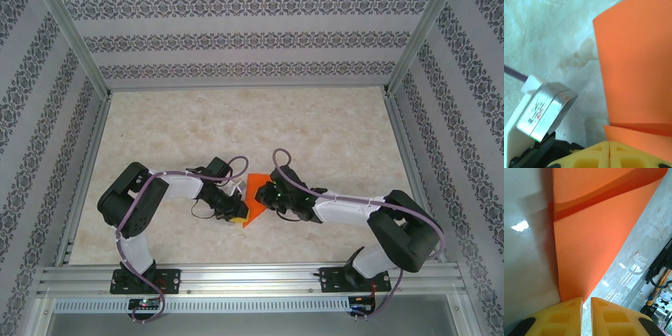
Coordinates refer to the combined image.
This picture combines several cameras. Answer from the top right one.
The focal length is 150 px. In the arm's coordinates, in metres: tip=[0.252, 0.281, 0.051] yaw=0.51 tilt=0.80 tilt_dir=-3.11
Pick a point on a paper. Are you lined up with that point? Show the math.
Paper: pixel (666, 67)
Spot straight below the gripper: (644, 129)
Offset right in the picture ≈ 0.017 m
Offset up in the picture ≈ 0.051 m
Picture right, in the arm's axes = (cos(yaw), sin(yaw)) = (cos(0.51), sin(0.51)) = (0.873, 0.488)
Picture up, in the arm's axes = (-sin(yaw), cos(yaw)) = (-0.488, 0.873)
Move = offset right · picture right + offset up · picture up = 0.017 · (0.873, 0.488) + 0.051 · (-0.488, 0.873) = (-0.010, 0.053) m
Goal = tip + move = (0.252, 0.281) + (-0.010, 0.053) = (0.242, 0.334) m
Length of the move = √((-0.010)² + 0.053²) = 0.054 m
Lined up (within 0.02 m)? 0.054 ≥ 0.02, so no
